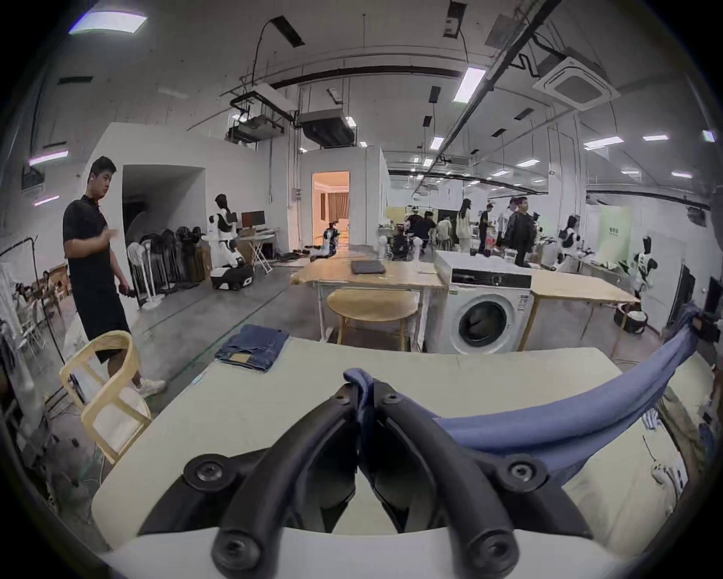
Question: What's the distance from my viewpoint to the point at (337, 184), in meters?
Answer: 5.95 m

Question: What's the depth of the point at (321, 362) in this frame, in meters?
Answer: 0.79 m

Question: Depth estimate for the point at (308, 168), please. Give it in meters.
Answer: 5.48 m

